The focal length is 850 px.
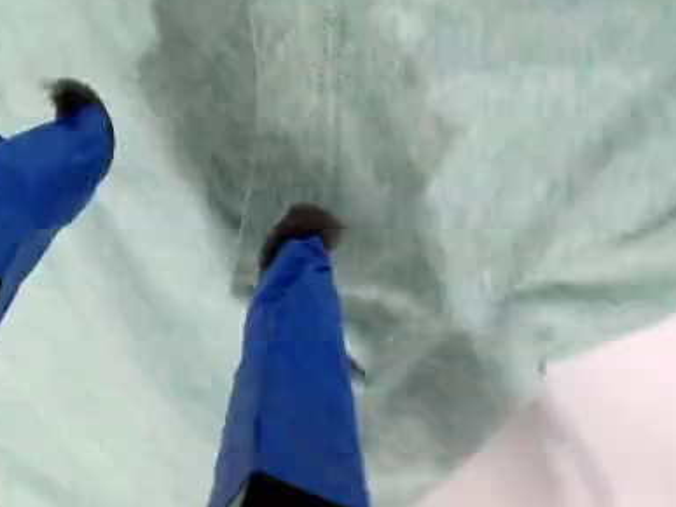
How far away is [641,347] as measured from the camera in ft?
0.680

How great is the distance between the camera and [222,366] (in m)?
0.250

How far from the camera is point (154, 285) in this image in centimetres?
24.6

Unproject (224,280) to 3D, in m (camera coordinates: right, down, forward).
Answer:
(-0.031, 0.007, 0.235)

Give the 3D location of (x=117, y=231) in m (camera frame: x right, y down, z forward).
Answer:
(-0.063, -0.006, 0.240)

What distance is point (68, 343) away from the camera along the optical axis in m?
0.268

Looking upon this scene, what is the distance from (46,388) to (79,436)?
0.020 meters

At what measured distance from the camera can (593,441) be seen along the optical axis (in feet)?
0.730

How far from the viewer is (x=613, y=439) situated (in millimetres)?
220

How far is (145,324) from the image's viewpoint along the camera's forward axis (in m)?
0.254

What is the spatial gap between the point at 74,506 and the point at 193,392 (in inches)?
3.17

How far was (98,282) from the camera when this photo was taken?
0.826 feet

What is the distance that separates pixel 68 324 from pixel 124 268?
0.033 metres

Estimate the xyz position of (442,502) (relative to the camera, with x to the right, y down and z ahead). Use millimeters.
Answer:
(30, 71, 246)

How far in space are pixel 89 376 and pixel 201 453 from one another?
0.044 m

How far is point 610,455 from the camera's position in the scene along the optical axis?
0.222 metres
